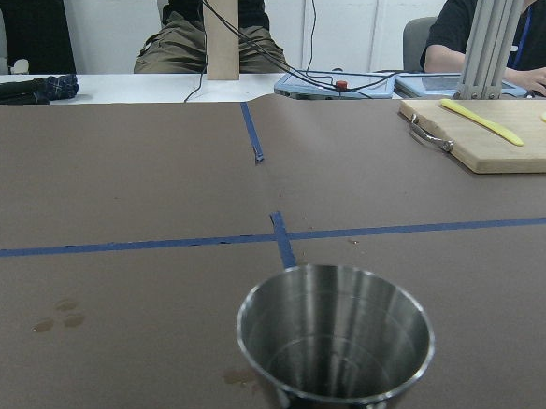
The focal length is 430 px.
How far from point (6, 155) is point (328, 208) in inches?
14.66

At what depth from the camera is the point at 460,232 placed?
14.56 inches

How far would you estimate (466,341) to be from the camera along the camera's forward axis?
0.851ft

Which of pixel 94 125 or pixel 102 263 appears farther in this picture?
pixel 94 125

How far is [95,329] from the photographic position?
26.3 cm

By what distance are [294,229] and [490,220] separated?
0.179m

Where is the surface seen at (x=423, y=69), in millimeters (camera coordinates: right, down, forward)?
(506, -455, 1469)

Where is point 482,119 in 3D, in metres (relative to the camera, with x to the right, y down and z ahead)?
(0.276, -0.111, 0.571)

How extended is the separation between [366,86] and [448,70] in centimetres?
41.5

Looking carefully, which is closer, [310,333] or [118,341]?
[310,333]

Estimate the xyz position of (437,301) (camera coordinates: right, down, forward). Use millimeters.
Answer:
(111, 66, 292)

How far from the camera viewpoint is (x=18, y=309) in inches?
10.91

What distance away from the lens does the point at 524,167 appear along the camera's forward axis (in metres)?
0.473

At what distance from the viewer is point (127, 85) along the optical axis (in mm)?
1193

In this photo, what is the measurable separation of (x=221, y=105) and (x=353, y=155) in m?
0.266

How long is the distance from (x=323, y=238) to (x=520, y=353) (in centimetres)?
16.0

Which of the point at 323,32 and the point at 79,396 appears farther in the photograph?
the point at 323,32

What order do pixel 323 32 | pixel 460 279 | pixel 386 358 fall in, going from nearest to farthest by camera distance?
pixel 386 358
pixel 460 279
pixel 323 32

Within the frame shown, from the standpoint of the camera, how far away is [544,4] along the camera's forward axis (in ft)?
4.705

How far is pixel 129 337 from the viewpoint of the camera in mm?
258

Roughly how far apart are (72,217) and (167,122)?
0.857 ft

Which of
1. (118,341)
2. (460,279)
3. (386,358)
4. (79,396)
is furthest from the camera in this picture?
(460,279)

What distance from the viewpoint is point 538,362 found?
245 mm
